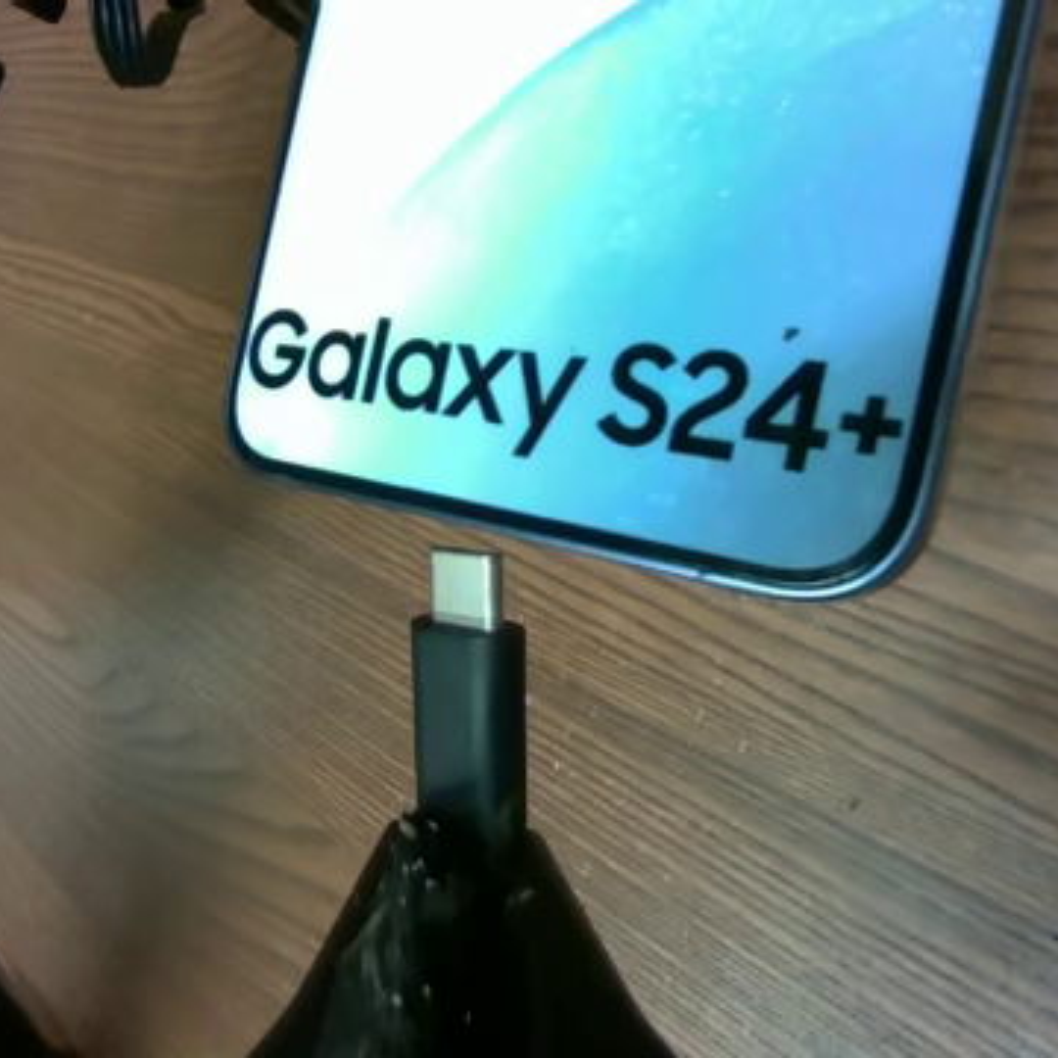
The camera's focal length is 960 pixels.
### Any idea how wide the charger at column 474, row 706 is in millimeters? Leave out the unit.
10

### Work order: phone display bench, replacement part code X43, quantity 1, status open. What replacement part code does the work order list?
X43

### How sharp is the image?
The image is somewhat soft and blurry, with little fine detail.

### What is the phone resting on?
A wood-grain surface

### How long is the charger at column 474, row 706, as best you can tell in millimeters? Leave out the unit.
26

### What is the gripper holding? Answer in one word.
Connector

